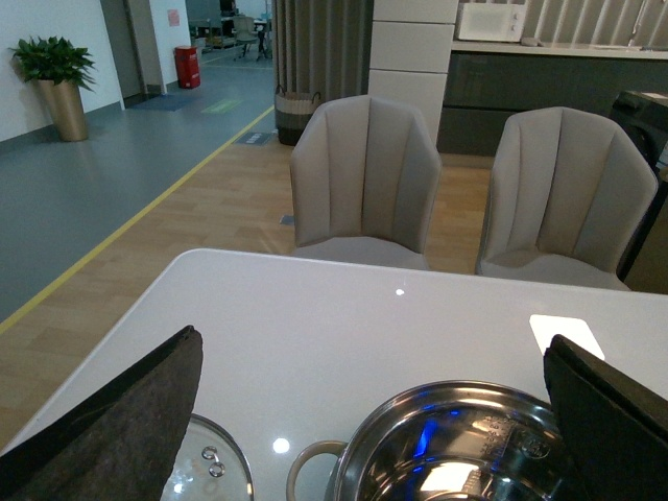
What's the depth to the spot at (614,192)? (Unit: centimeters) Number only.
123.7
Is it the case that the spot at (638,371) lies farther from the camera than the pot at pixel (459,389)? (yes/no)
yes
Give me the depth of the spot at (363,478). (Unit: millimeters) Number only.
312
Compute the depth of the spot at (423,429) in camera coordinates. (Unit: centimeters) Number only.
36.2
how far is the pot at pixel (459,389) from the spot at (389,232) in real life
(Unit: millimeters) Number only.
1130
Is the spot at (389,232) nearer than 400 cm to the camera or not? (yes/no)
yes
